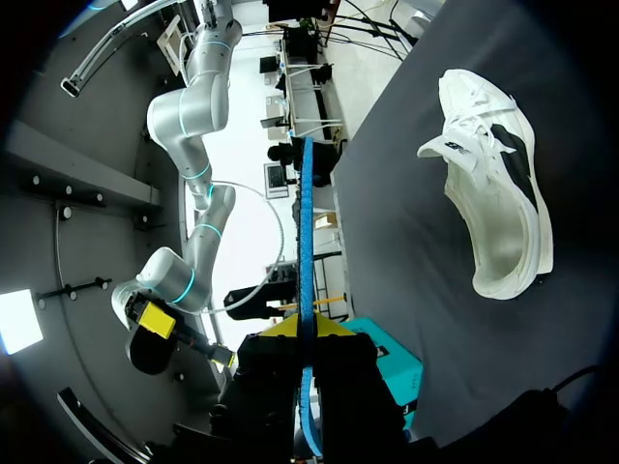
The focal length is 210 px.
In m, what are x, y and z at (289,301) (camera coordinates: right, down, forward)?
(-0.252, 0.887, 2.727)

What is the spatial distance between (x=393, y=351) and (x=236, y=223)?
10.189ft

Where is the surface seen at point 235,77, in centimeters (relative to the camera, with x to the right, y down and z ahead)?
(-154.6, -340.5, 317.5)

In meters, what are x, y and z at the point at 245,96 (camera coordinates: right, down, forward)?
(-1.244, -2.798, 3.213)

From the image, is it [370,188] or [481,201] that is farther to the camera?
[370,188]

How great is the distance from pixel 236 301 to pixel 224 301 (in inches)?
5.54

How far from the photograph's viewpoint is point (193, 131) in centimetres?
33.7

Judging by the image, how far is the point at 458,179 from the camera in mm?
161

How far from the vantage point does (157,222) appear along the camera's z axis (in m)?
2.648

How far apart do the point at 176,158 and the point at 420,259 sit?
0.607 metres

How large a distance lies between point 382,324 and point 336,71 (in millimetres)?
3392

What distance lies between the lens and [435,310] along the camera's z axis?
1.127ft

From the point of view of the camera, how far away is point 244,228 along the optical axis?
3198 millimetres

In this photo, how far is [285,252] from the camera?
10.601 ft

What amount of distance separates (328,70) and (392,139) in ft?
11.031

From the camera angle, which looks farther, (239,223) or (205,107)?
(239,223)

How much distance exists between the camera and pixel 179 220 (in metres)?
2.740

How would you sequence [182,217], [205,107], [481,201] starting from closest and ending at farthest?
[481,201] → [205,107] → [182,217]

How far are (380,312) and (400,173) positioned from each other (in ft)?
1.483

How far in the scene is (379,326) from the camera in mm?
640

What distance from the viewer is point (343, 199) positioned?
889 millimetres

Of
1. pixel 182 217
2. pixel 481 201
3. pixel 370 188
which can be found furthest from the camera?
pixel 182 217
